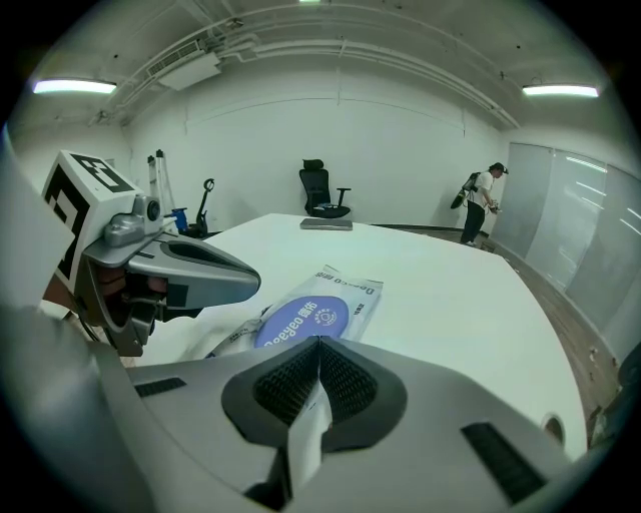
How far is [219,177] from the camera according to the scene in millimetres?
2029

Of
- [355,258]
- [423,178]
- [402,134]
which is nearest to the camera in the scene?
[355,258]

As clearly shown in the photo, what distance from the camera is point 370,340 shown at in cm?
16.3

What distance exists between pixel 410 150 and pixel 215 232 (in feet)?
12.318

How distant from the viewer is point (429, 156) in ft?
6.465

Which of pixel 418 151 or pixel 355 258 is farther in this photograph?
pixel 418 151

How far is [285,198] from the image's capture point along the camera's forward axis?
231.8 centimetres

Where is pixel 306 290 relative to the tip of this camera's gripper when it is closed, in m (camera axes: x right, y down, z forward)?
(-0.015, -0.010, 0.114)

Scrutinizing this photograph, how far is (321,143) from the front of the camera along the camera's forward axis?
191.1cm

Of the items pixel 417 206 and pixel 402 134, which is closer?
pixel 402 134

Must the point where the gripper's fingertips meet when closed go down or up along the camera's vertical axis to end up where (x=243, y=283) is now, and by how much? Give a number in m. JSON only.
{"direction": "up", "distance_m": 0.034}

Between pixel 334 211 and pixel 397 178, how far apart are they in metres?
1.310

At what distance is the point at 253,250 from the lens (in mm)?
356

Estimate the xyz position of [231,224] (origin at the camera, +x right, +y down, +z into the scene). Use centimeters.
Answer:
(-163.1, -66.3, 247.6)

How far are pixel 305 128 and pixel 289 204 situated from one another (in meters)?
1.203

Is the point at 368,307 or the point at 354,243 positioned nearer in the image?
the point at 368,307

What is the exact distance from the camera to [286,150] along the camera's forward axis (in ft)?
6.348

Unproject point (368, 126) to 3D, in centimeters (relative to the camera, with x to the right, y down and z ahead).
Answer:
(70.1, -203.0, 177.7)

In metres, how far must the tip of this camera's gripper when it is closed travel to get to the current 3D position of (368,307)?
0.108

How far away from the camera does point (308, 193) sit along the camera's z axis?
1959 millimetres

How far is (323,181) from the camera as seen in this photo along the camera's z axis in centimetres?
213.9

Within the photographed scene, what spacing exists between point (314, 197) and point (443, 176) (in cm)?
244.3

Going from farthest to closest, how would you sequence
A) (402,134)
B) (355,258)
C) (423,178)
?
1. (423,178)
2. (402,134)
3. (355,258)

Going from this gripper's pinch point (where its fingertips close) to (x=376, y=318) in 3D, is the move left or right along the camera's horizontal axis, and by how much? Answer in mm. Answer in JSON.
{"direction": "right", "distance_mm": 81}

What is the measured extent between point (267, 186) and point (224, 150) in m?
0.941

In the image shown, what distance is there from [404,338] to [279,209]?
256.8 cm

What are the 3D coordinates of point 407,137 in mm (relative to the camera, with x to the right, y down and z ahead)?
(1378, -1992, 1834)
